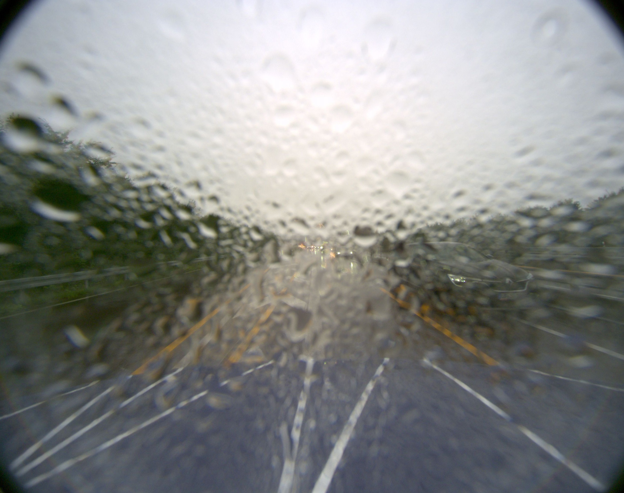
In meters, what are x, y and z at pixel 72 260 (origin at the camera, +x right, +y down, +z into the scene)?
(-11.99, 0.59, 10.90)

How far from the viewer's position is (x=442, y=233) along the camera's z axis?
2623 inches

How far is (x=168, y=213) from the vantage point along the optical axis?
797 inches

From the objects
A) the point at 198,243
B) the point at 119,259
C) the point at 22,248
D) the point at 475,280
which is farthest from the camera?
the point at 198,243

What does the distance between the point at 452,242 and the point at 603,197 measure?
29.2 metres

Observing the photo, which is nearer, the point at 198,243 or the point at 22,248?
the point at 22,248

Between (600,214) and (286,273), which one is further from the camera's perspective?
(600,214)

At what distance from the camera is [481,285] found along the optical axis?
190 inches

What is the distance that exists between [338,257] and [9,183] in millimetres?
22898

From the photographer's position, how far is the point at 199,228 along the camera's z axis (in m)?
30.0

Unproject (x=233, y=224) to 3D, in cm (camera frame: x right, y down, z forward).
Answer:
(-1642, -509, 4506)

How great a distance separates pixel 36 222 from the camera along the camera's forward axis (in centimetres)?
1052

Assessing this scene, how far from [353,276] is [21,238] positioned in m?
14.2

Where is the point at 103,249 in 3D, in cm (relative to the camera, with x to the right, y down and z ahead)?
(-1341, 1, 1403)

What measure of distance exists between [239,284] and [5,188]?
10196mm

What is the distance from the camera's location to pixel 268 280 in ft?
34.9

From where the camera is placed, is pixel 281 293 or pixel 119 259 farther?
pixel 119 259

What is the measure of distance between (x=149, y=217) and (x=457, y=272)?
2144 centimetres

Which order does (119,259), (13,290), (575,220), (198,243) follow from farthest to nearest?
1. (575,220)
2. (198,243)
3. (119,259)
4. (13,290)

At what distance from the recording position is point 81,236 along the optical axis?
12001 millimetres

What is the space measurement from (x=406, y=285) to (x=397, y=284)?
4.10 ft

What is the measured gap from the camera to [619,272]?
31.0 ft

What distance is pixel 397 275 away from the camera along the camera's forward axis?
22.9 feet
